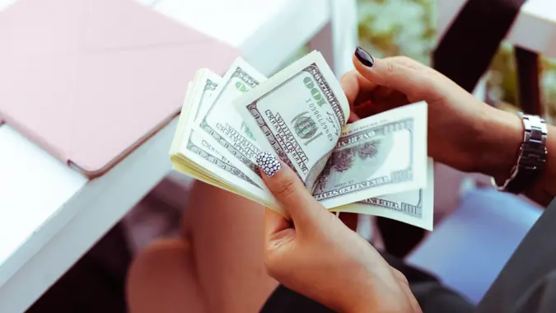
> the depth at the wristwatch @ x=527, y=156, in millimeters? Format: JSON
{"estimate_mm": 638}
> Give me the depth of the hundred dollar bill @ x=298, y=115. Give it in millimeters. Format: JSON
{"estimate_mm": 575}
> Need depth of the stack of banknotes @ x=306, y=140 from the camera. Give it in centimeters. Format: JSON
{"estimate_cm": 58.0}
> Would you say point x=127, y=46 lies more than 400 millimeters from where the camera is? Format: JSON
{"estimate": true}
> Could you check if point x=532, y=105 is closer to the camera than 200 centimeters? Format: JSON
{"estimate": true}
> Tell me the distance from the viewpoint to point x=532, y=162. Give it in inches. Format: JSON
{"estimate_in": 25.1}
